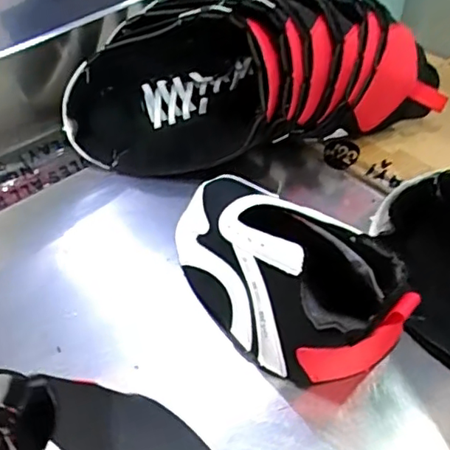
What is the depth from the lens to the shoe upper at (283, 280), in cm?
41.6
